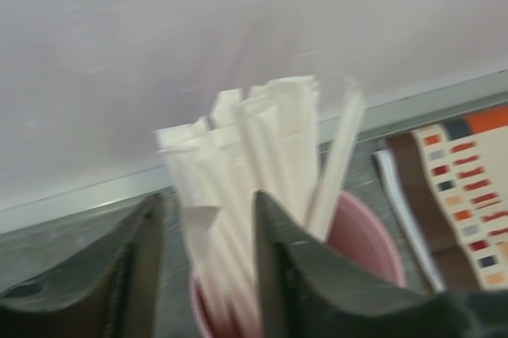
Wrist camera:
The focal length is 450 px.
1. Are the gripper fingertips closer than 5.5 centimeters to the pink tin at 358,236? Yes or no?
No
